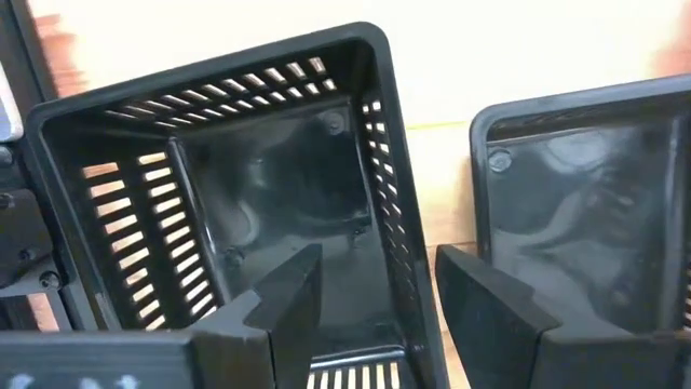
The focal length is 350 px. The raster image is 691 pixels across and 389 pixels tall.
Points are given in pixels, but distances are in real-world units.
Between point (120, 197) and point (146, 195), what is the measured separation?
12mm

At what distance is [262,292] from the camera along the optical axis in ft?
0.237

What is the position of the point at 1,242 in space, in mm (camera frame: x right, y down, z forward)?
(-131, 17, 131)

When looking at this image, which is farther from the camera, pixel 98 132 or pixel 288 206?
pixel 288 206

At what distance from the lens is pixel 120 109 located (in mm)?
107

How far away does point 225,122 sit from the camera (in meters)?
0.151

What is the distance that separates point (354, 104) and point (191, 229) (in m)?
0.096

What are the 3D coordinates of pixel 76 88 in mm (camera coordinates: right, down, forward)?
(-128, -52, 163)

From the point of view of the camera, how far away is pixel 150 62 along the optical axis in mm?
157

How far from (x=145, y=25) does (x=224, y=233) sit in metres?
0.100

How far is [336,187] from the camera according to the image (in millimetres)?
160

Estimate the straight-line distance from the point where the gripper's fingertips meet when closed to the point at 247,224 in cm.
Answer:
8.3

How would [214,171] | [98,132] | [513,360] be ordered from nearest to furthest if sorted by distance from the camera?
[513,360] < [98,132] < [214,171]

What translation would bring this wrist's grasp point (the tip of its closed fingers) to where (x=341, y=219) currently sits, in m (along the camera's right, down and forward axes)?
(-0.013, -0.009, 0.055)

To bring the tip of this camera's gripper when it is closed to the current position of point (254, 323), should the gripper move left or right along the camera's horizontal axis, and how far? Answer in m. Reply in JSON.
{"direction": "left", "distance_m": 0.026}

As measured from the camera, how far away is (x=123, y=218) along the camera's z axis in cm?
13.2

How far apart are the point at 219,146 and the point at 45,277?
9.7cm

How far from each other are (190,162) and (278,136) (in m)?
0.043

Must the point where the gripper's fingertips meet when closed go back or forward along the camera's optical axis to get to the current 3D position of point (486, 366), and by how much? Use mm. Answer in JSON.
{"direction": "back", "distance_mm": 34}

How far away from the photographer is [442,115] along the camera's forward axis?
15.3cm

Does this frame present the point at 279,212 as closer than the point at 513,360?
No

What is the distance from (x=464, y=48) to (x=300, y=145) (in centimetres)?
8.0

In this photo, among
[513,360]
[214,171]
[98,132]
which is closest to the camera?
[513,360]

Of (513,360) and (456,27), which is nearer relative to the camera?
(513,360)

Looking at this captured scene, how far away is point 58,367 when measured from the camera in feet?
0.116

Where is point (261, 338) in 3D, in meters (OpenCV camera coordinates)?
(-0.014, 0.022, 0.055)

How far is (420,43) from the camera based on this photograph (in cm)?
14.7
